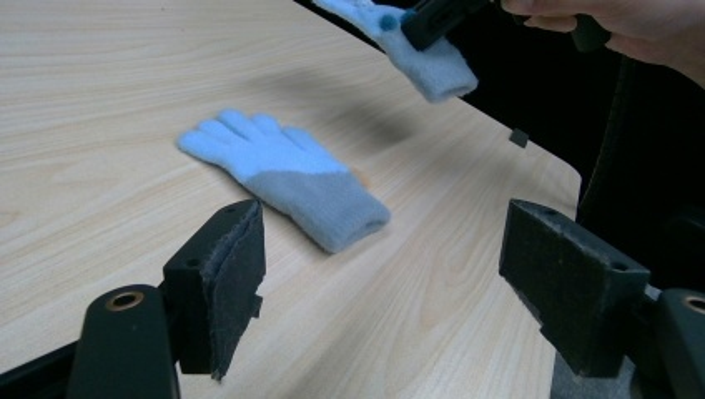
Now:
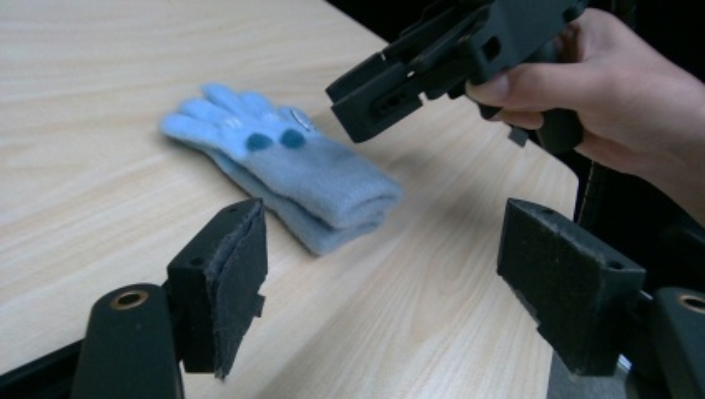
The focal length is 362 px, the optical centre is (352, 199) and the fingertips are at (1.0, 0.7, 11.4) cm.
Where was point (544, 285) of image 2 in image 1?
[526, 263]
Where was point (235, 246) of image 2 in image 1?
[248, 226]
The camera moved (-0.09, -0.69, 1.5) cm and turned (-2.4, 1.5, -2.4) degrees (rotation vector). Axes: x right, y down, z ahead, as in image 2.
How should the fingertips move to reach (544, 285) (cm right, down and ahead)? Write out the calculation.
Same point in image 1: (526, 263)
Lens distortion: small
Without the rotation = (526, 263) rotated by (2.4, -1.5, 2.4) degrees = (511, 254)
Parallax in x = 511 - 544 = -33 px
Pixels from centre = 511 - 352 = 159 px
Depth = (focal length * move right - pixels from centre * move ahead) / parallax = (362 * (-0.09) - 159 * 1.5) / (-33) = (-32.58 - 238.5) / (-33) = -271.08 / (-33) = 8.2 cm
Right of the camera = (x - centre x) * depth / focal length = (544 - 352) * 8.2 / 362 = 4.3 cm
Down from the camera = (y - centre y) * depth / focal length = (285 - 199) * 8.2 / 362 = 1.9 cm
Offset = (right, down, depth) - fingertips = (4.3, 1.9, 8.2) - (1.0, 0.7, 11.4) = (3.3, 1.2, -3.2) cm
Between the fingers? maybe
